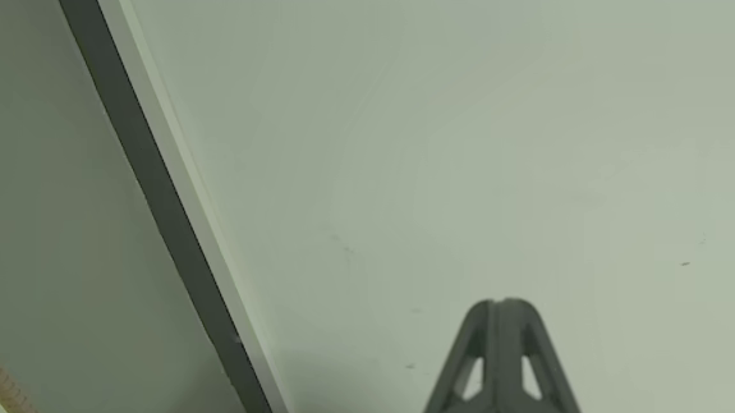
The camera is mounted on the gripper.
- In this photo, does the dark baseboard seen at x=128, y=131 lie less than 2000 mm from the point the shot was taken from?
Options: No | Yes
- Yes
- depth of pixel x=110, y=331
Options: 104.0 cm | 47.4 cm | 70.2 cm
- 70.2 cm
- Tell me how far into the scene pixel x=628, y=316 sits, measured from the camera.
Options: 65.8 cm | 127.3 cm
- 65.8 cm
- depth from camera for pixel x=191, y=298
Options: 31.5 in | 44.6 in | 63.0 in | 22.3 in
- 31.5 in
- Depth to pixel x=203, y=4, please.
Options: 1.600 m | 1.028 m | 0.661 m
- 0.661 m
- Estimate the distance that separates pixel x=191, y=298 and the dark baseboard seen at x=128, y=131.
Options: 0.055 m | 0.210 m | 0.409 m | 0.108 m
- 0.210 m
